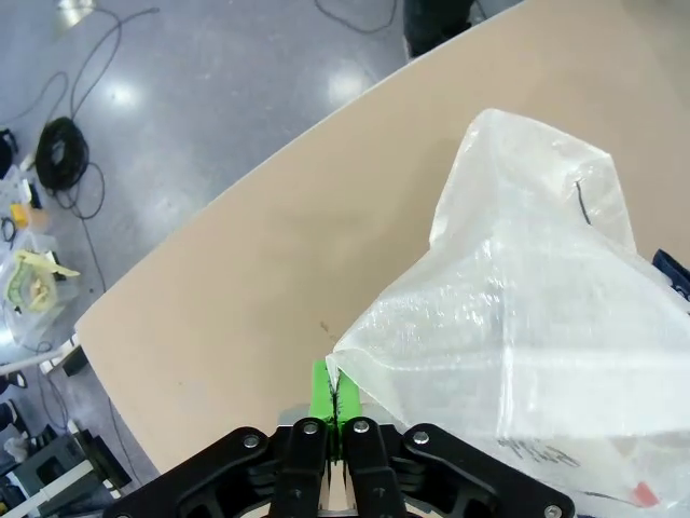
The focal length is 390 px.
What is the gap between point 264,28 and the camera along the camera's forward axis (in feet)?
4.04

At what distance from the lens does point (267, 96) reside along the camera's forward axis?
1251 mm

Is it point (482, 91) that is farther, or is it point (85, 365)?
point (85, 365)

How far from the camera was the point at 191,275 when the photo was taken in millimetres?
401

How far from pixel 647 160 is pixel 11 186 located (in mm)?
2403

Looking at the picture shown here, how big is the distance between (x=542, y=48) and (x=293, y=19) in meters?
1.17

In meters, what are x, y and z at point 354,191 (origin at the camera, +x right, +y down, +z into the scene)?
(0.016, -0.071, 0.365)

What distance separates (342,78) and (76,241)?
4.377 ft

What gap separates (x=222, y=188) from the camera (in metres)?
1.32

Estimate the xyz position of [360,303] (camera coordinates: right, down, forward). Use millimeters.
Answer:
(22, 35, 372)

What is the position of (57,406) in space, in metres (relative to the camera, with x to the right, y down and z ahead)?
(-1.542, 0.770, 1.668)

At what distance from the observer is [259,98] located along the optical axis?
125.9cm

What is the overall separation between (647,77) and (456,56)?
8.84 inches

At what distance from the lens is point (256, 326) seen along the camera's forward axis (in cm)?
39.2

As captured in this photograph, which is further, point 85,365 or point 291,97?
point 85,365

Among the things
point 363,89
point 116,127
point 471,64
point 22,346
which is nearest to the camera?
point 471,64

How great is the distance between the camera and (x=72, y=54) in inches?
56.01

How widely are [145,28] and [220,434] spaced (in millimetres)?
1685

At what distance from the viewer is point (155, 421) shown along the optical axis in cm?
42.9

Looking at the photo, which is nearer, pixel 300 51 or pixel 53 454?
pixel 300 51

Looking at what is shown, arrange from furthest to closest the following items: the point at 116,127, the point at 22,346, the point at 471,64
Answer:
the point at 22,346 → the point at 116,127 → the point at 471,64

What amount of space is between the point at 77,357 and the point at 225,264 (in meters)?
1.63

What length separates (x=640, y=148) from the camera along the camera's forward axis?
30.3 centimetres
